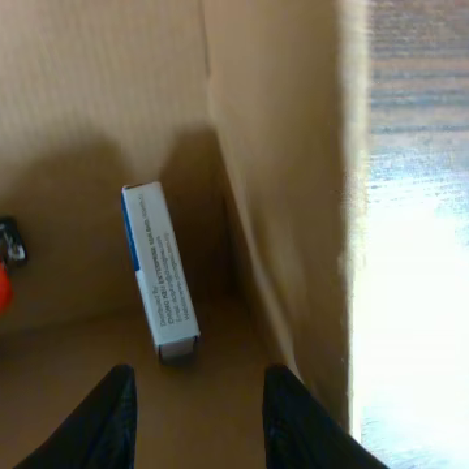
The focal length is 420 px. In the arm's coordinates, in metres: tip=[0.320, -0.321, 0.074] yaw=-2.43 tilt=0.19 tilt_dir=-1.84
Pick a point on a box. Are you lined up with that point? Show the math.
Box: pixel (150, 236)
Where the gripper would land: (186, 320)
Gap right in the image ≈ -0.009 m
Gap up in the image ≈ 0.018 m
Image right, in the arm's axes = (cos(yaw), sin(yaw)) = (cos(-2.43), sin(-2.43)) = (-0.757, -0.653)
Image up, in the arm's axes = (-sin(yaw), cos(yaw)) = (0.653, -0.757)
Move = gap right * image right + gap up * image up = -0.009 * (-0.757, -0.653) + 0.018 * (0.653, -0.757) = (0.019, -0.008) m
New position = tip + move = (0.320, -0.321) + (0.019, -0.008) = (0.339, -0.329) m
Length of the move = sqrt(0.019^2 + (-0.008)^2) = 0.021 m
Lined up (within 0.02 m)? 0.021 >= 0.02, so no
